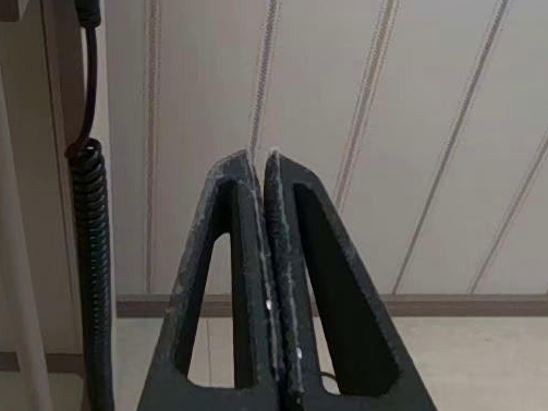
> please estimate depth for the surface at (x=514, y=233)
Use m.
0.998
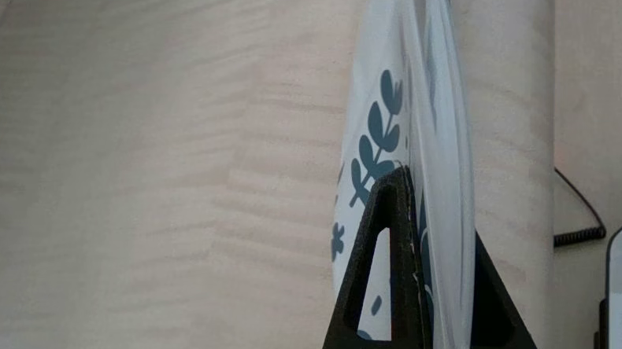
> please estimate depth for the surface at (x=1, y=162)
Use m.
0.319
